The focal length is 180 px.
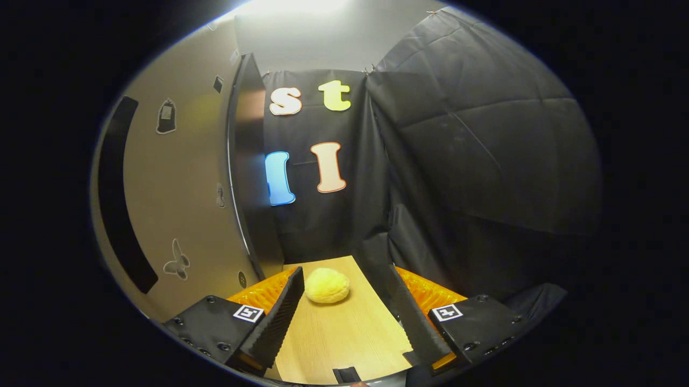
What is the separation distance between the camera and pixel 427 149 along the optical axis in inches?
29.08

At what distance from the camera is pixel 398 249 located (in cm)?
106.3

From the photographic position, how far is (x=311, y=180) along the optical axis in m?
0.90

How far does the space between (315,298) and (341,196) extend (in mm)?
645

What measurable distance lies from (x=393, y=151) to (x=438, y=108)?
454 mm

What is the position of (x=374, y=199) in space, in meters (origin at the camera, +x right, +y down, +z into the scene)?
(0.178, 0.010, 1.056)

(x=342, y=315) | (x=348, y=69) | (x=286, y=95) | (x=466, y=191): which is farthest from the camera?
(x=348, y=69)

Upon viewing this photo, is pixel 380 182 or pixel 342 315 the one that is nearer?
pixel 342 315

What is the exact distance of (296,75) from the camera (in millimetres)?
876

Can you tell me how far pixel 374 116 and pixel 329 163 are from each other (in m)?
0.52

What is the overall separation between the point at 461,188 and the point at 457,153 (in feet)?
0.54

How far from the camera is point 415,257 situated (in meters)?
0.92

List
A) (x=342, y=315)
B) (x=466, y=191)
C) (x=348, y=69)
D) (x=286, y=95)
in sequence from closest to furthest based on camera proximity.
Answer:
1. (x=342, y=315)
2. (x=466, y=191)
3. (x=286, y=95)
4. (x=348, y=69)

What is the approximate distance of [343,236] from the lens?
39.51 inches

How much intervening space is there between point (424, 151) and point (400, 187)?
1.155 ft

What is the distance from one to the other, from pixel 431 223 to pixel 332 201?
0.56m

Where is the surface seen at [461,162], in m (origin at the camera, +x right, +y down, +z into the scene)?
(0.472, -0.162, 0.575)

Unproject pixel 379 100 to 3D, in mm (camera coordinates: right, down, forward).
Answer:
(230, -740, 976)

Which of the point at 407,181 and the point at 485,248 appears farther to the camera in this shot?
the point at 407,181

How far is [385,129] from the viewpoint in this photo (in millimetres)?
1022

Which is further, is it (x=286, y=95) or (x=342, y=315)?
(x=286, y=95)

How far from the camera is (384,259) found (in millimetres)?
1077

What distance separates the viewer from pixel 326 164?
934 millimetres
